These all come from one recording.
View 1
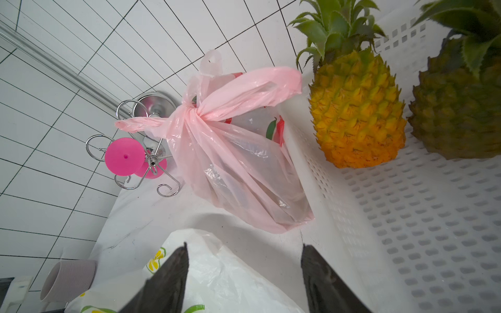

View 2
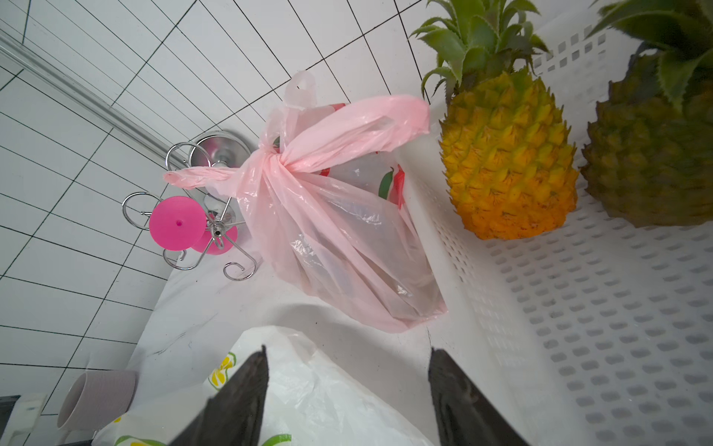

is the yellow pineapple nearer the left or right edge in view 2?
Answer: Right.
